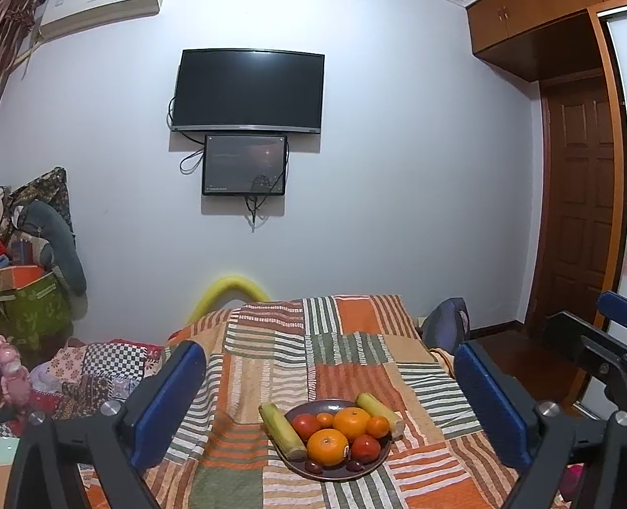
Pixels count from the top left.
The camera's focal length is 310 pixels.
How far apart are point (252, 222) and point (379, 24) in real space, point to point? The distance from point (252, 222) to point (379, 24) is 4.6 feet.
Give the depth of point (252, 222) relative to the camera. The camera's distance to point (252, 222) comes out to 4.9 feet.
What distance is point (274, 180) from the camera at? Point (274, 180) sits 4.6 feet from the camera.
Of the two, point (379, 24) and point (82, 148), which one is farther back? Out of point (379, 24) and point (82, 148), the one further from the camera is point (379, 24).
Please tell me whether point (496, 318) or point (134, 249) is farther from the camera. Of the pair point (496, 318) and point (134, 249), the one farther out is point (496, 318).
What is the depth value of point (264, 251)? Relative to the camera, point (264, 251) sits at a depth of 5.1 feet.
